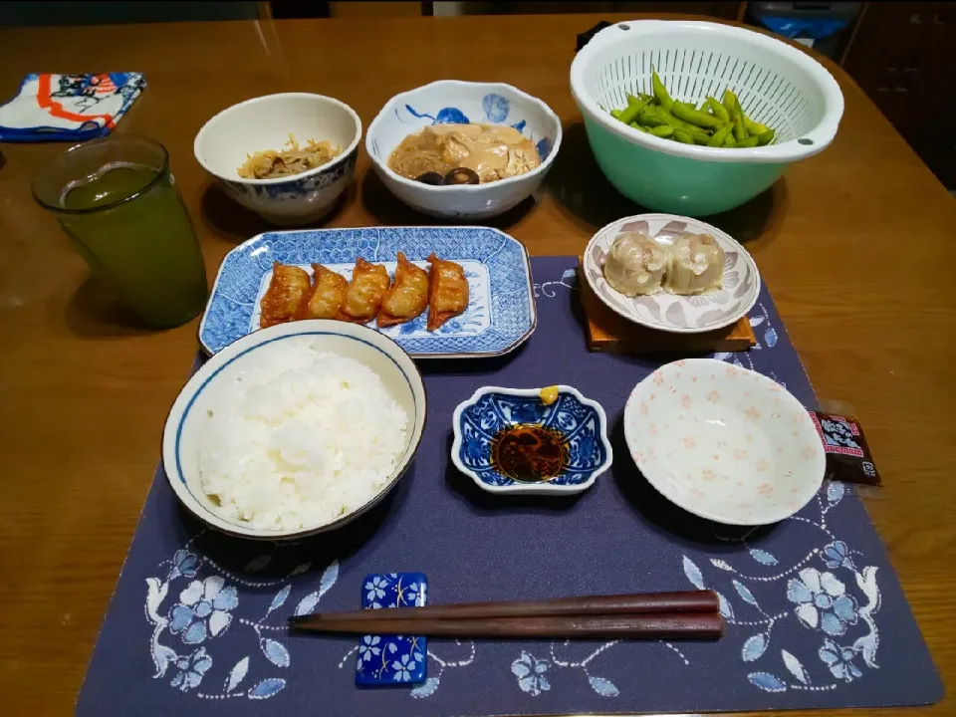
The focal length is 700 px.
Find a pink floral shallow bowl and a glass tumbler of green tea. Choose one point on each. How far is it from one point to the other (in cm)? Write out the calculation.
Pink floral shallow bowl: at (724, 442), depth ≈ 41.5 cm
Glass tumbler of green tea: at (128, 225), depth ≈ 42.0 cm
Difference in the image plane ≈ 37.9 cm
Depth difference = 42.0 - 41.5 = 0.5 cm
Distance = √(difference in the image plane² + depth difference²) = √(37.9² + 0.5²) = 37.9 cm
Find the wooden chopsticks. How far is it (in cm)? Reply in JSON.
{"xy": [543, 617], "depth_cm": 34.8}
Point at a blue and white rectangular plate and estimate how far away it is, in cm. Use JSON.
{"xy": [340, 253], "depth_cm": 51.6}
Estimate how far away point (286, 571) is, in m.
0.37
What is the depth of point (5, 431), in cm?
42.9
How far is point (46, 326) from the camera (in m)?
0.48
